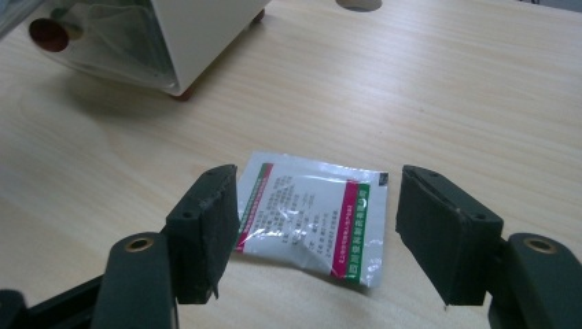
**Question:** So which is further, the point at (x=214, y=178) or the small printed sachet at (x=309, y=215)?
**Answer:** The small printed sachet at (x=309, y=215)

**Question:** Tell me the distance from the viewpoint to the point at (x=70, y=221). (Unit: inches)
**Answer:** 6.2 inches

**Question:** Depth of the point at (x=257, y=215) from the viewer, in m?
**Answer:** 0.156 metres

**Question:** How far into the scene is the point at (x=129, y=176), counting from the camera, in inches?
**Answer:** 6.9 inches

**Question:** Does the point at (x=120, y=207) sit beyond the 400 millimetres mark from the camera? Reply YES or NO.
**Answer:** NO

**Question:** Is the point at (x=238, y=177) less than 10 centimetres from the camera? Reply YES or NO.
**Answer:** NO

